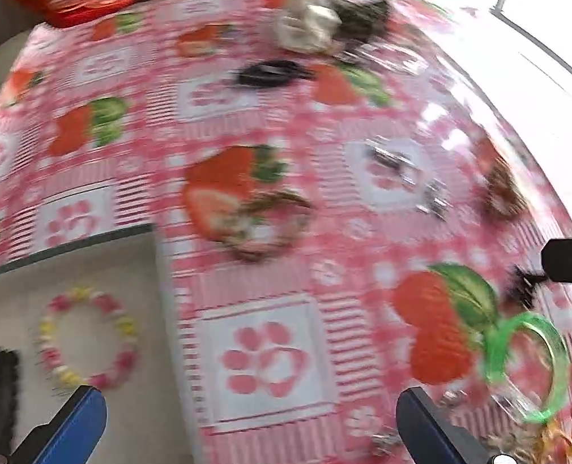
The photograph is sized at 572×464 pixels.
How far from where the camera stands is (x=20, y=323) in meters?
0.183

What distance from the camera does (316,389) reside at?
0.601 ft

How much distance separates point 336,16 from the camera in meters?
0.355

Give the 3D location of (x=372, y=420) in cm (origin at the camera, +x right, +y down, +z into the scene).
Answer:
(5.2, 10.5, 17.5)

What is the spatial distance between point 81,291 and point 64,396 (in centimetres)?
7.0

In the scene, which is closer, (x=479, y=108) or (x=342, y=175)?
(x=342, y=175)

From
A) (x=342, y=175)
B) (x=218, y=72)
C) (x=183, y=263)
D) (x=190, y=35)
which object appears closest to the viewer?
(x=183, y=263)

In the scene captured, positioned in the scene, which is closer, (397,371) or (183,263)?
(397,371)

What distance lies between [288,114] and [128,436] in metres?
0.276

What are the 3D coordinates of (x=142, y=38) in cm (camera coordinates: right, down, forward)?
(-17.9, -26.7, 38.8)

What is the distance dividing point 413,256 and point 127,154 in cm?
23.9

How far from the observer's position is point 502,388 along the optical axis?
186mm

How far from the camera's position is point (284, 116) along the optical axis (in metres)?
0.296

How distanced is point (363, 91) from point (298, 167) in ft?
0.425

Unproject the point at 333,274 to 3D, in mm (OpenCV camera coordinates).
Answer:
(30, 26, 221)

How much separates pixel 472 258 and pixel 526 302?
55 millimetres

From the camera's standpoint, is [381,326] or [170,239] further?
[170,239]

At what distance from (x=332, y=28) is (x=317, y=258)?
11.43 inches

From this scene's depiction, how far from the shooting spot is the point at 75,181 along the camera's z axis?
25.5cm

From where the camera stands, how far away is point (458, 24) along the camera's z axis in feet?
1.551

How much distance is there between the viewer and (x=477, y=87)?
0.361m

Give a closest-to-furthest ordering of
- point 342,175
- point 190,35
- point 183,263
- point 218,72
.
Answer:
point 183,263, point 342,175, point 218,72, point 190,35

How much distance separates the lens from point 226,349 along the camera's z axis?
0.192 metres
